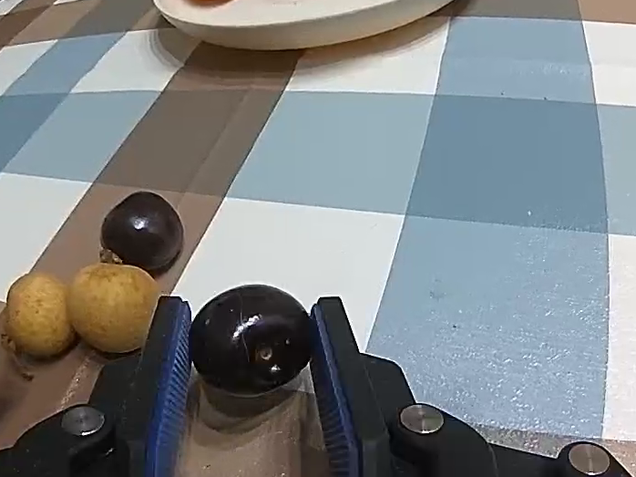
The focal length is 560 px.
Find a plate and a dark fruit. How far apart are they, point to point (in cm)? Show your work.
Plate: at (264, 25), depth ≈ 23.3 cm
Dark fruit: at (249, 335), depth ≈ 11.3 cm
Difference across the image ≈ 9.7 cm
Depth difference = 23.3 - 11.3 = 12.0 cm
Straight-line distance = sqrt(difference across the image^2 + depth difference^2) = sqrt(9.7^2 + 12.0^2) = 15.4 cm
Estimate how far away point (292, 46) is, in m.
0.244
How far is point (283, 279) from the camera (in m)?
0.168
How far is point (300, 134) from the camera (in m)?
0.217
